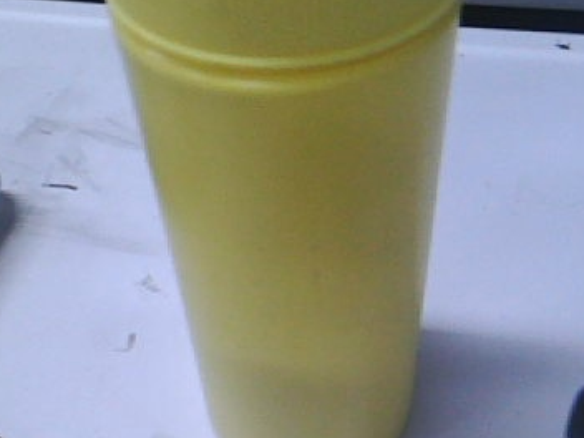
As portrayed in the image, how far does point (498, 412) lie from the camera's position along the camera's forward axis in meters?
0.250

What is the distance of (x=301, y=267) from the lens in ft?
0.546

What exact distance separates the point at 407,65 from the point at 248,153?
1.22 inches

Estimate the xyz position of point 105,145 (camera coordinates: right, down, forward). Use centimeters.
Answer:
(-7.9, -3.1, 34.6)

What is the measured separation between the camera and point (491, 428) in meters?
0.246

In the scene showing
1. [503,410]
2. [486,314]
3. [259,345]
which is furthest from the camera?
[486,314]

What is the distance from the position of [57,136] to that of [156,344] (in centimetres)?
12.4

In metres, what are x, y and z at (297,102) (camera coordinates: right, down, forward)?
(0.001, -0.019, 0.135)

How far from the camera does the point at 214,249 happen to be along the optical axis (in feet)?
0.553

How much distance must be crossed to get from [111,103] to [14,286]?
10.8 cm

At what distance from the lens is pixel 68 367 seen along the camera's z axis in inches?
10.52

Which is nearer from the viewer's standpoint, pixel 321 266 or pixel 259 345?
pixel 321 266

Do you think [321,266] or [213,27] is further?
[321,266]

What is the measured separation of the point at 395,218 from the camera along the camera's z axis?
0.542ft

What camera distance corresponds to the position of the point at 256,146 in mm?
143

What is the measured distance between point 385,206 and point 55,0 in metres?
0.331

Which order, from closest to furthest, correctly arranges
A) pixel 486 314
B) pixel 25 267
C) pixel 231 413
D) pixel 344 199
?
pixel 344 199 < pixel 231 413 < pixel 486 314 < pixel 25 267

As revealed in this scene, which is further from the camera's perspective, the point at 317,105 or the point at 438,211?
the point at 438,211

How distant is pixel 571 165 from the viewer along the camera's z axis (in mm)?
327

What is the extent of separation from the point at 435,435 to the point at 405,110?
13.3cm

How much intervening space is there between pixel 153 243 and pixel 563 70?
0.650ft

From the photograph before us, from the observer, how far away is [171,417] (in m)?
0.253

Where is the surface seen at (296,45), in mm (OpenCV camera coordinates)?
(1, -27, 128)
